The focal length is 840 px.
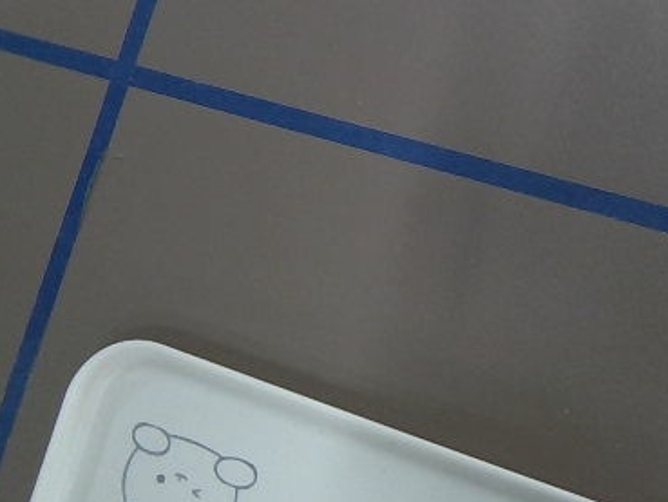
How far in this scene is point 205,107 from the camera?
15.28 inches

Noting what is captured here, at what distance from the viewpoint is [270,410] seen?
0.361 metres

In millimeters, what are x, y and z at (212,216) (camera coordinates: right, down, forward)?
(-54, -15, 382)

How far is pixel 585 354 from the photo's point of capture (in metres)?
0.328

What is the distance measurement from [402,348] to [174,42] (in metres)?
0.177

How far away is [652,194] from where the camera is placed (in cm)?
32.6

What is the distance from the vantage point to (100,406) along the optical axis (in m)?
0.381

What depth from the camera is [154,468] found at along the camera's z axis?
374 millimetres

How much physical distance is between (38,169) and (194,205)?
82 mm

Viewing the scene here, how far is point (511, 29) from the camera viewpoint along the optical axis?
35.0cm

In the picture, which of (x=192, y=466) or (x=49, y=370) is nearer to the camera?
(x=192, y=466)

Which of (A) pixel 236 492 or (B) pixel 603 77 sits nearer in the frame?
(B) pixel 603 77

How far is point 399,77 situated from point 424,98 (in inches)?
0.60

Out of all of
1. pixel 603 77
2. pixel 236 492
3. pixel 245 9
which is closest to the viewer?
pixel 603 77

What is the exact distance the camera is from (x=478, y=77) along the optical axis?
0.352 meters

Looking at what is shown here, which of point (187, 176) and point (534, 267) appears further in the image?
point (187, 176)

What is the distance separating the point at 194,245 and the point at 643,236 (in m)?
0.195

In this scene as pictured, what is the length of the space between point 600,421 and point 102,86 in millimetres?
270

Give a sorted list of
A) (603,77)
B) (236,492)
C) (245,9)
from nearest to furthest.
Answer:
(603,77)
(236,492)
(245,9)

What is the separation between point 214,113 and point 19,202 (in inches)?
4.11

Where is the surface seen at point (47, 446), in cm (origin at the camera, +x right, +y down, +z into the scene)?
(-12.8, 8.8, 39.4)

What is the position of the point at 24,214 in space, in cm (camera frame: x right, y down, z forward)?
(-14.4, -1.7, 41.0)

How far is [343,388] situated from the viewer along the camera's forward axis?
1.169 ft
